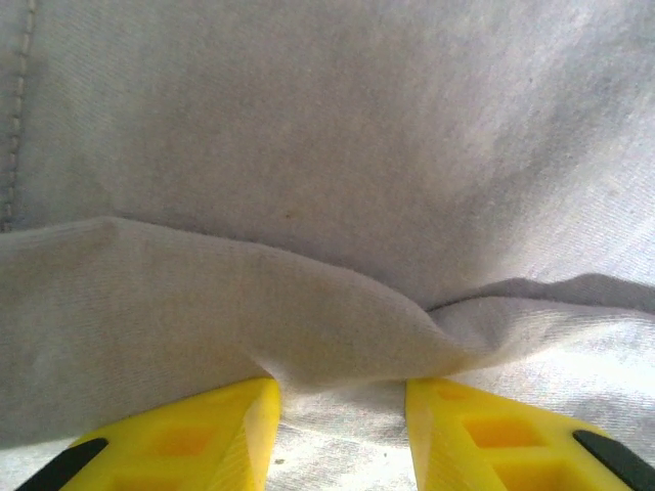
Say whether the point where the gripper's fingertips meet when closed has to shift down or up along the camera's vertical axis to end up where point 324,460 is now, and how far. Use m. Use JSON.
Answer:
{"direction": "down", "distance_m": 0.019}

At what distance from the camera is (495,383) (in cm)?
9.2

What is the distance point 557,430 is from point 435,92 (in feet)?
0.193

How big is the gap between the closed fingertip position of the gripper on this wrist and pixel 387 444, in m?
0.018

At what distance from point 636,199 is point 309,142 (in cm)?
6.8

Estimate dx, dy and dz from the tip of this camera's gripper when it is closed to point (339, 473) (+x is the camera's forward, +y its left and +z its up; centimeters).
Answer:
(0.7, 0.0, -2.3)

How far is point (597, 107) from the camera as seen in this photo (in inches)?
2.82

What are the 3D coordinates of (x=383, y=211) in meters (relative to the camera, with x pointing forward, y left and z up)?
(0.075, -0.010, 0.007)

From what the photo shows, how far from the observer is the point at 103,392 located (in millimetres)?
73

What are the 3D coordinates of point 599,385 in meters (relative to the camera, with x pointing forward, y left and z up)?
(0.097, -0.066, -0.034)

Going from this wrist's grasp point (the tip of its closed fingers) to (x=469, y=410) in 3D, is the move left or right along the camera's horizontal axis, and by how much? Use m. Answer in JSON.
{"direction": "right", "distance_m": 0.023}

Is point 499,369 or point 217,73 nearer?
point 217,73

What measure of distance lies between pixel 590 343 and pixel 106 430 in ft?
0.330

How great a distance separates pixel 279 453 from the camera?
96mm

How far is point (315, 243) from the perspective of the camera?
0.077 m

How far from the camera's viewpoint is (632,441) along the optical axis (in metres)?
0.106

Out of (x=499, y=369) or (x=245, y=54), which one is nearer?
(x=245, y=54)

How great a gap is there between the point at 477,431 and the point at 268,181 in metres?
0.057

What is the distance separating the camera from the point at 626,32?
6.6cm

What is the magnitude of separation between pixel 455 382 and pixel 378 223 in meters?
0.041

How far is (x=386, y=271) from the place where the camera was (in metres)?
0.081

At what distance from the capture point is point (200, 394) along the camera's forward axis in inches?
3.11

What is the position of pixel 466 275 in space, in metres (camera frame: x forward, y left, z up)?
(0.084, -0.028, -0.006)
